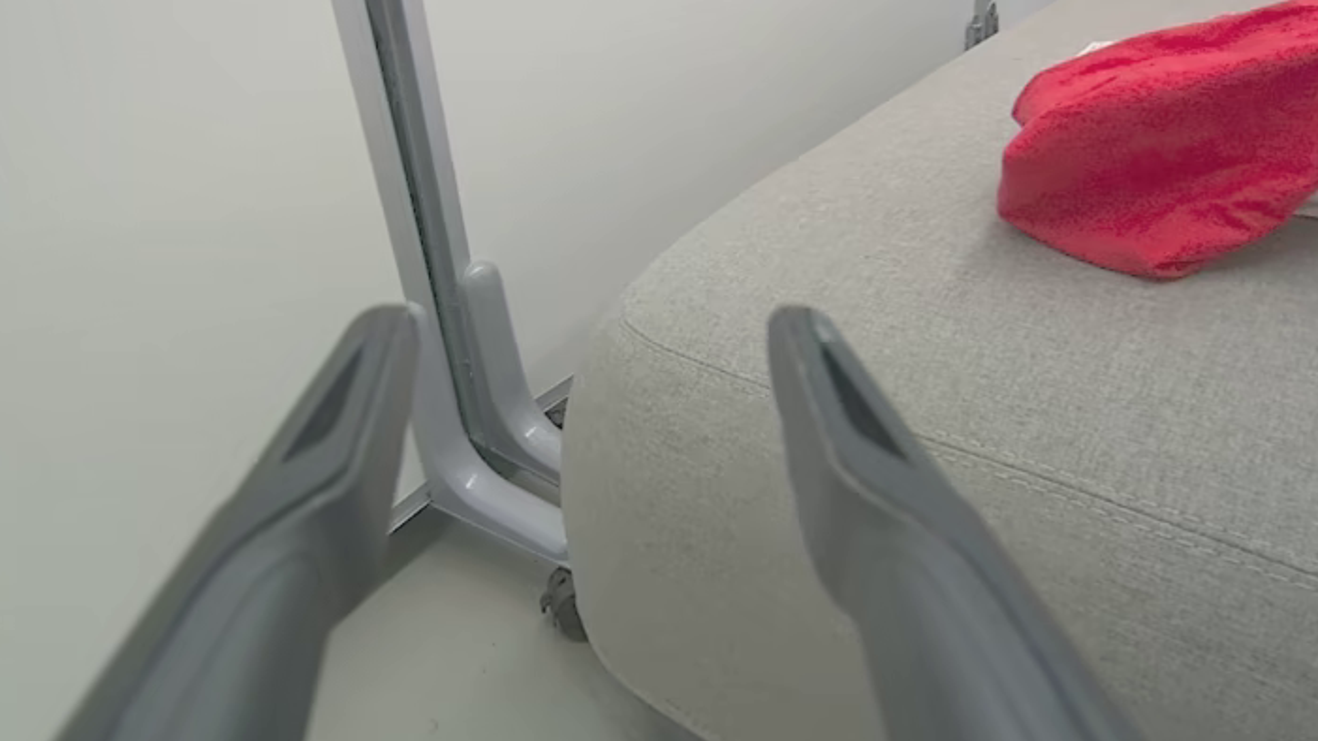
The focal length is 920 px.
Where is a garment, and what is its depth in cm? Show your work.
Location: (1198, 125)
Edge pixels: (1202, 23), (1253, 239)
Size in pixels = √((1253 − 1202)² + (239 − 23)²) = 222 px
Real size ≈ 9.2 cm
Depth = focal length × real size ÷ size in pixels = 920 × 9.2 ÷ 222 = 38.1 cm
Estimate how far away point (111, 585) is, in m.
0.577
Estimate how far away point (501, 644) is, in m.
0.709
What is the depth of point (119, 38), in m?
0.517
